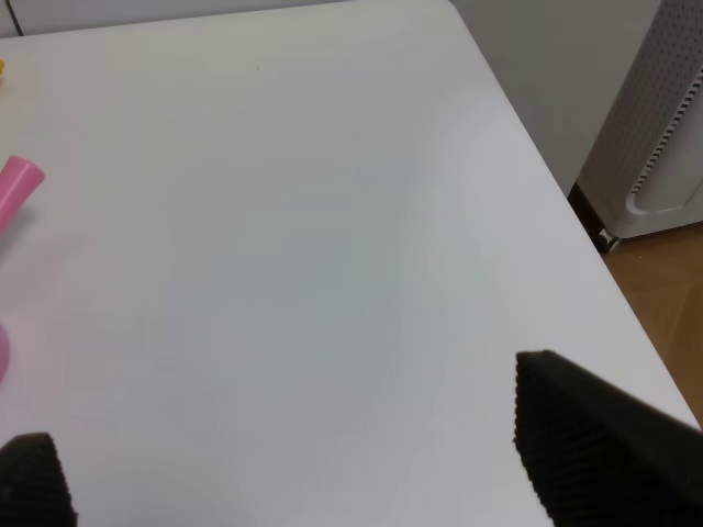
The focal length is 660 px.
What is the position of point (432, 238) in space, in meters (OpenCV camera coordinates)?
(0.055, -0.019, 0.434)

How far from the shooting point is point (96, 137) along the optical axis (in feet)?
1.62

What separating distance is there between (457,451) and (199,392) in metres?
0.14

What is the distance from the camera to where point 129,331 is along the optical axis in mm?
386

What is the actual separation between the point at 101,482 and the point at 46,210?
20.2 cm

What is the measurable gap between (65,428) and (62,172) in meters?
0.20

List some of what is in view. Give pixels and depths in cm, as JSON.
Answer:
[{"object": "brown floor", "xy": [659, 286], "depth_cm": 142.9}]

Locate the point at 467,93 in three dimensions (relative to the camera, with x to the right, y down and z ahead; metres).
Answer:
(0.095, -0.139, 0.533)

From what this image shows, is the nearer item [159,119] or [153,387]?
[153,387]

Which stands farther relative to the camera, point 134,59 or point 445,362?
point 134,59

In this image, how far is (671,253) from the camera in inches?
58.43

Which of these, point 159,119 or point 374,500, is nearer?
point 374,500

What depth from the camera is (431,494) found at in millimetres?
328

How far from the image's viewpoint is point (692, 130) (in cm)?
116.7

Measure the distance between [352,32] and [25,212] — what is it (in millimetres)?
313

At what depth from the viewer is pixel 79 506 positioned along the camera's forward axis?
321mm

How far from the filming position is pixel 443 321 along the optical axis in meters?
0.39

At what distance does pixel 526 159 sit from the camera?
0.48 m
